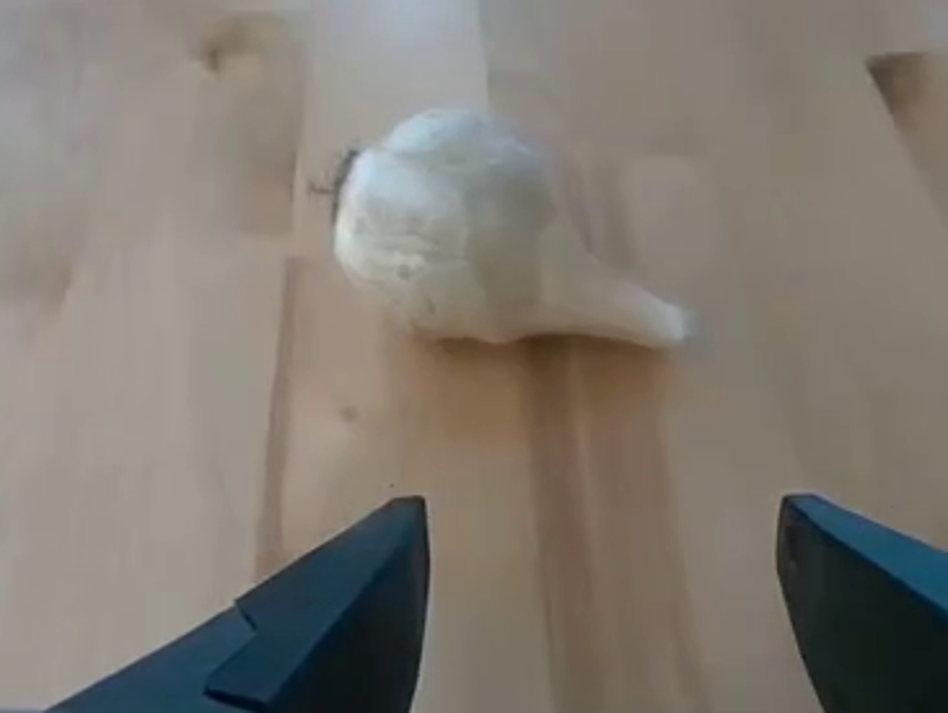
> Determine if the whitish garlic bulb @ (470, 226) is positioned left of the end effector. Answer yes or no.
Yes.
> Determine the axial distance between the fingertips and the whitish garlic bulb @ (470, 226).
Approx. 47 millimeters.
